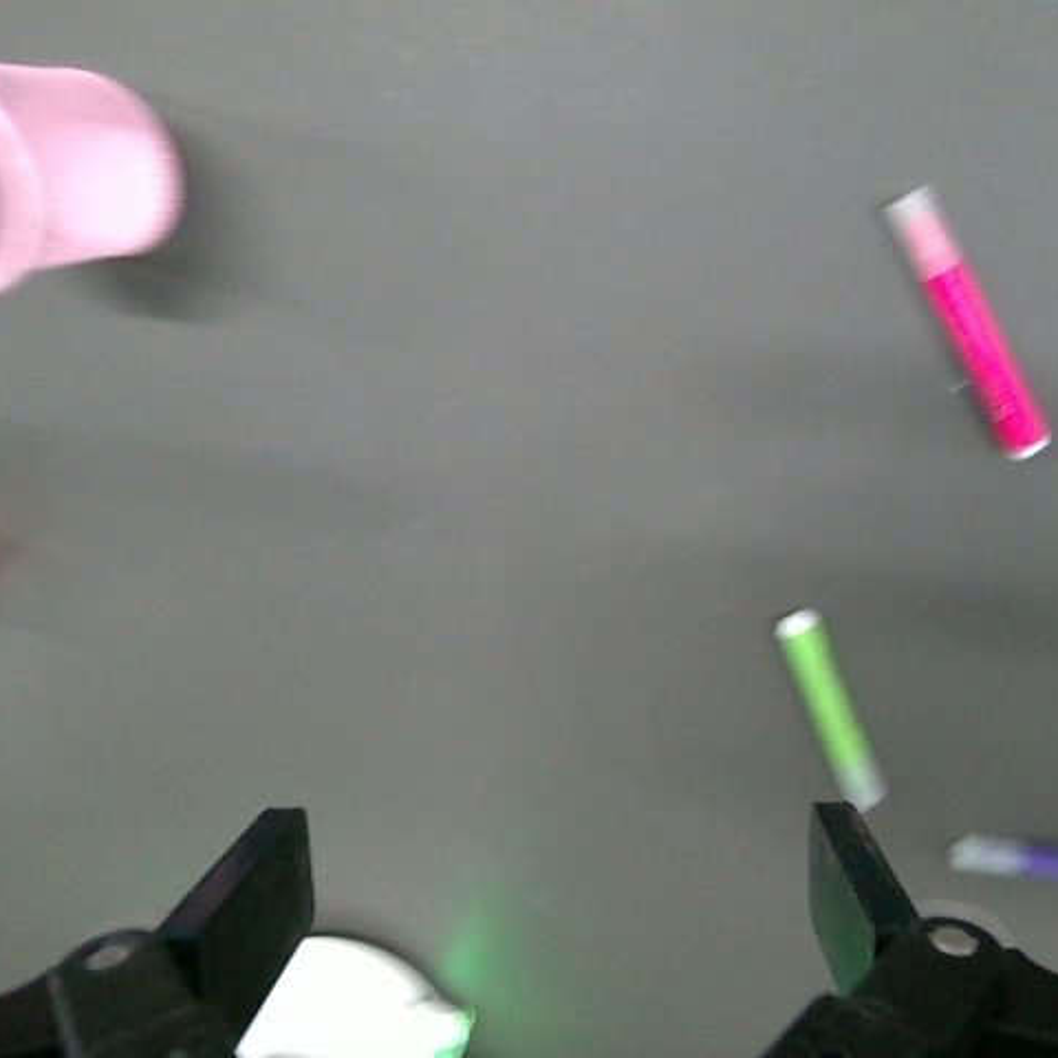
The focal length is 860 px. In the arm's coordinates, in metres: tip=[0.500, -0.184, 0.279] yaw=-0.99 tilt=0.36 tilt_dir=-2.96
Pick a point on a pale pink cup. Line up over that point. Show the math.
Pale pink cup: pixel (29, 177)
Spot straight below the gripper: (677, 432)
Gap right in the picture ≈ -0.236 m
Gap up in the picture ≈ 0.123 m
Picture right, in the arm's axes = (cos(yaw), sin(yaw)) = (cos(-0.99), sin(-0.99)) = (0.549, -0.836)
Picture up, in the arm's axes = (-sin(yaw), cos(yaw)) = (0.836, 0.549)
Move = gap right * picture right + gap up * picture up = -0.236 * (0.549, -0.836) + 0.123 * (0.836, 0.549) = (-0.027, 0.265) m
New position = tip + move = (0.500, -0.184) + (-0.027, 0.265) = (0.473, 0.081) m
Length of the move = sqrt((-0.027)^2 + 0.265^2) = 0.266 m
Lined up already (within 0.02 m)? 0.266 >= 0.02, so no
